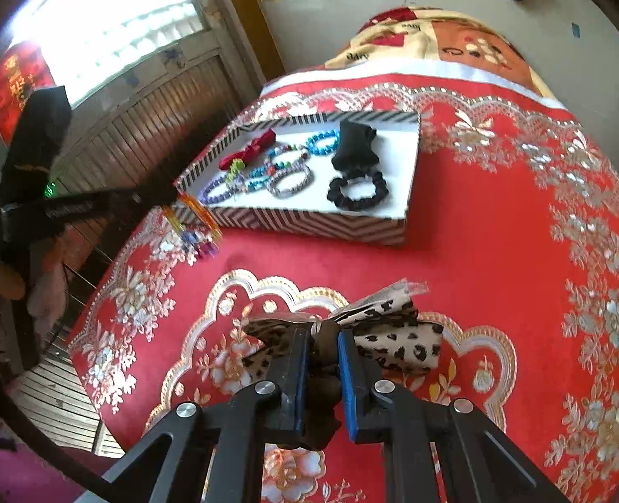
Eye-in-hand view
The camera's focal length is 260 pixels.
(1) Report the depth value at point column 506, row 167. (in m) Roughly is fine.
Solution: 0.24
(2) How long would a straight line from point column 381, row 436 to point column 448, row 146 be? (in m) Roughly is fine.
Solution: 0.35
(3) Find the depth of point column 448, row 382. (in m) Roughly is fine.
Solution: 0.14
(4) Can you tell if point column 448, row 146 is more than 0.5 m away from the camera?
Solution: no
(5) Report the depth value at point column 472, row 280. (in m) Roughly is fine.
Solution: 0.18
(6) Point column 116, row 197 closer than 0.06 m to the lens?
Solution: no
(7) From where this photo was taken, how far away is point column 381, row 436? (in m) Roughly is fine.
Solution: 0.06
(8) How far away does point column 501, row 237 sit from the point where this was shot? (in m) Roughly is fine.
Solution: 0.19
